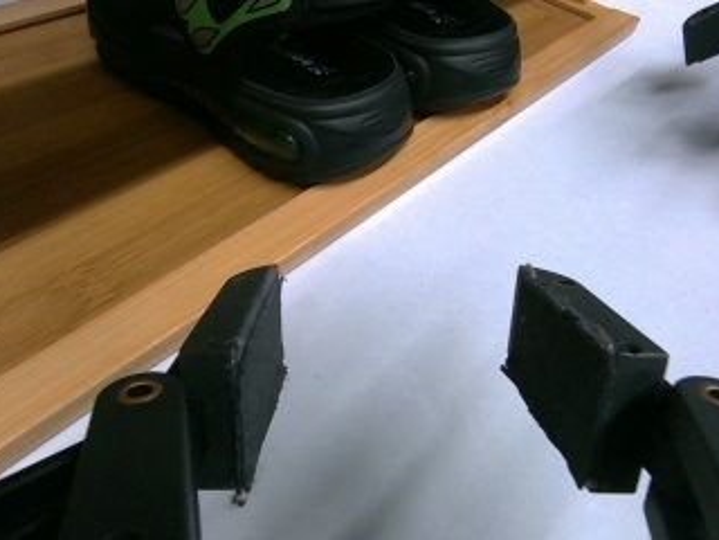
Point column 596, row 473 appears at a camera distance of 3 inches.
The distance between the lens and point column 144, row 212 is 7 inches.
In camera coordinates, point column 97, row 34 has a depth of 9 inches.
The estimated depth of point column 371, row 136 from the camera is 7 inches.
